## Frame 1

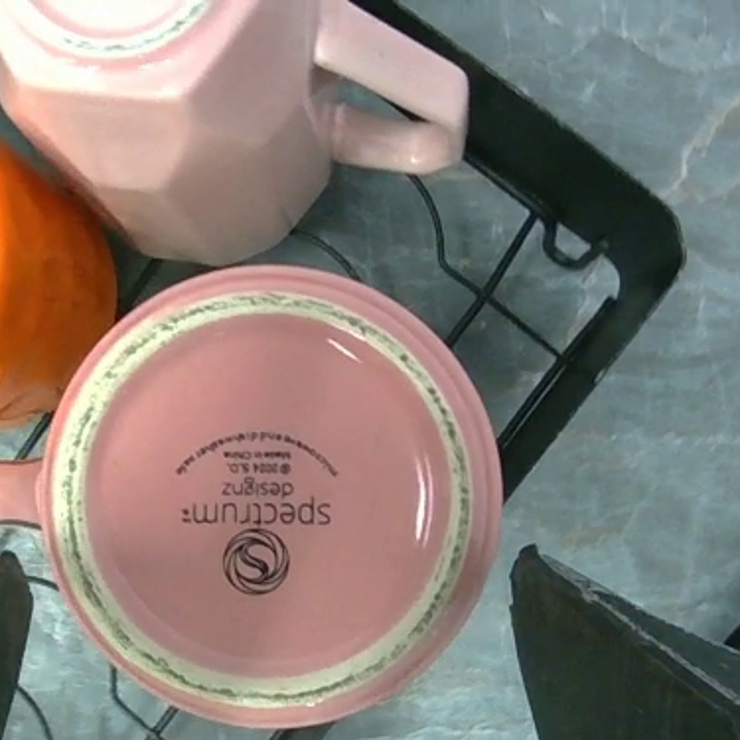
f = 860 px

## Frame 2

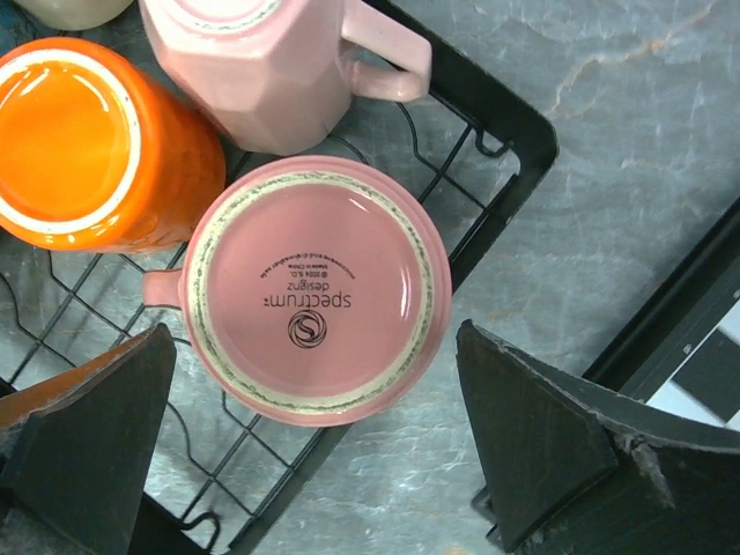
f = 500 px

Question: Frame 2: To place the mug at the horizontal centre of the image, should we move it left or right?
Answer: Right

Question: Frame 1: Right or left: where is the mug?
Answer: Left

